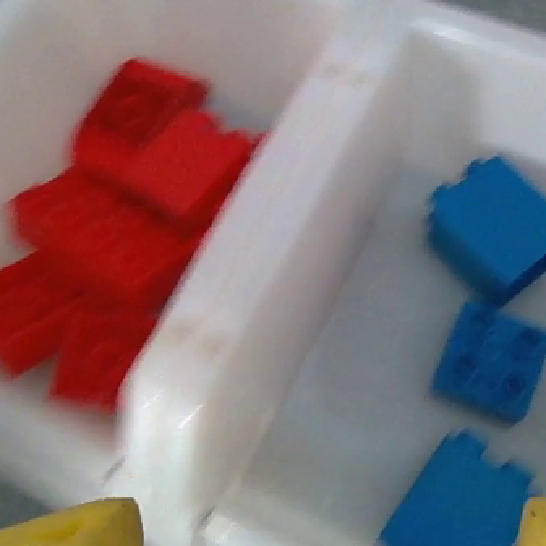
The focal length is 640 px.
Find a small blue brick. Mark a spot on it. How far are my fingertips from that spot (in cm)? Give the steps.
Where the fingertips would meet: pixel (331, 529), depth ≈ 9.3 cm
Small blue brick: pixel (493, 360), depth ≈ 20.8 cm
Forward = object depth − fingertip depth = 20.8 − 9.3 = 11.5 cm
Right of the fingertips ≈ 5.4 cm
Down from the fingertips ≈ -1.2 cm
Total distance = √(forward² + right² + down²) = √(11.5² + 5.4² + (-1.2)²) = 12.8 cm
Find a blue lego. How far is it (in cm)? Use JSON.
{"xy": [454, 527], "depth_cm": 17.9}
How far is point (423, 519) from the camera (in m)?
0.181
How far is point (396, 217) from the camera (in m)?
0.251
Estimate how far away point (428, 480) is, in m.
0.185
